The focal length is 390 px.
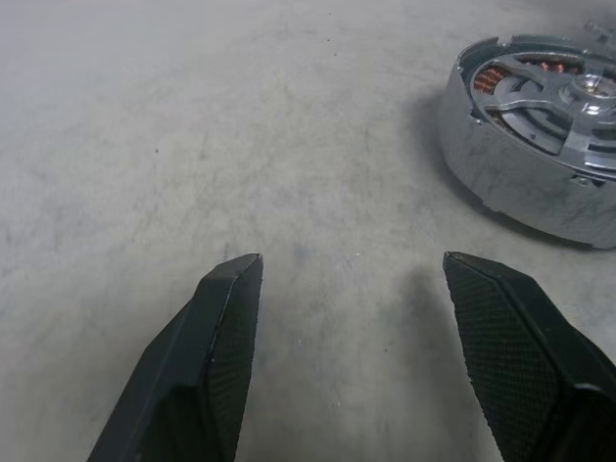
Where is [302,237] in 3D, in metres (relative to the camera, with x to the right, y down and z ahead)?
(-0.002, 0.002, 0.121)

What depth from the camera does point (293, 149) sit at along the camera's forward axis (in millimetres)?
148

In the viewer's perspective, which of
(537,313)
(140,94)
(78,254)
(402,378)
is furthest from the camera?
(140,94)

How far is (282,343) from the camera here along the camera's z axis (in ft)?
0.321

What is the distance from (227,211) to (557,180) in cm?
9.9

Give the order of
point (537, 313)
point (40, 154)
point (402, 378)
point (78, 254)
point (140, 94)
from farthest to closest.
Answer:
point (140, 94) → point (40, 154) → point (78, 254) → point (402, 378) → point (537, 313)

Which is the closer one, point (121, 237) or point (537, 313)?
point (537, 313)

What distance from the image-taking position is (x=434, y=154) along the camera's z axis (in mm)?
147

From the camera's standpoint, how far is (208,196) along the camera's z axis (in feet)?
0.433

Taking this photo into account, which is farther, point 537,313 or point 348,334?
point 348,334

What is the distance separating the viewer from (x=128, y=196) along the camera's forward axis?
5.16 inches

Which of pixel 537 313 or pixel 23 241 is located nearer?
pixel 537 313

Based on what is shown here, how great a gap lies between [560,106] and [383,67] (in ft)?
0.289

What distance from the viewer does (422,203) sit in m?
0.131

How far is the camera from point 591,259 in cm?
12.0

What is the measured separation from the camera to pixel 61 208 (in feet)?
0.417

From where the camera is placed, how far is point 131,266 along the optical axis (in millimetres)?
113

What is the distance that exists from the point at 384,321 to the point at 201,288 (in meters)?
0.048

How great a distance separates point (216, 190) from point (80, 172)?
51mm

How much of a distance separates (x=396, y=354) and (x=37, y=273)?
0.339 ft

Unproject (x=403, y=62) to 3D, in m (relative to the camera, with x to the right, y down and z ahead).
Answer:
(0.047, -0.084, 0.190)

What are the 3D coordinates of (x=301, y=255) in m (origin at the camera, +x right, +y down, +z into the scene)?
(-0.002, 0.008, 0.116)

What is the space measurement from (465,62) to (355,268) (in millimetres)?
89
